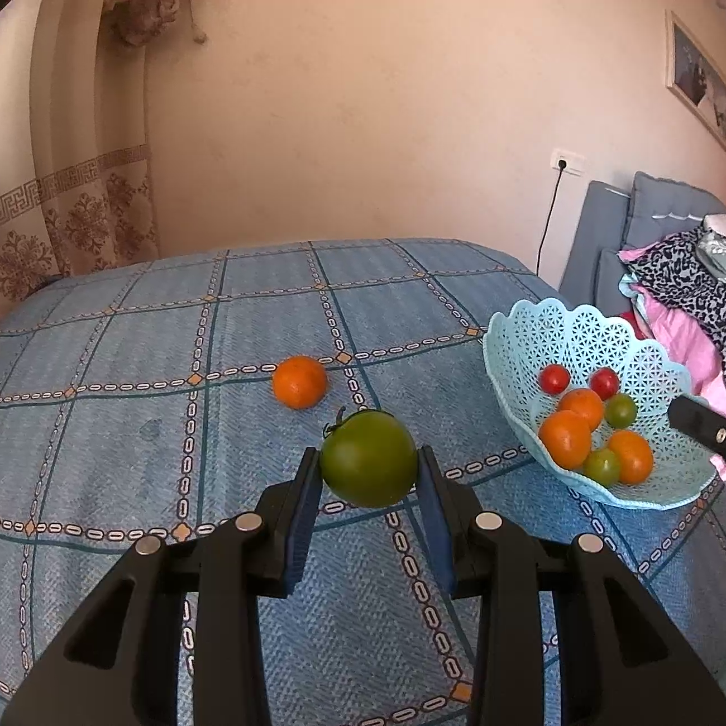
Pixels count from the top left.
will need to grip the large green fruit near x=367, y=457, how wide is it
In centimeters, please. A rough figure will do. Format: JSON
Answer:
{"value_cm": 3}
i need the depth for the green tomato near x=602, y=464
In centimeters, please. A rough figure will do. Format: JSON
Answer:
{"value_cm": 18}
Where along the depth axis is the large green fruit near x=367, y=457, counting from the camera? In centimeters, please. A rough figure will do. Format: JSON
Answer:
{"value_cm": 11}
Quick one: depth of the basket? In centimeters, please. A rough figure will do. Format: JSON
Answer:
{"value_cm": 29}
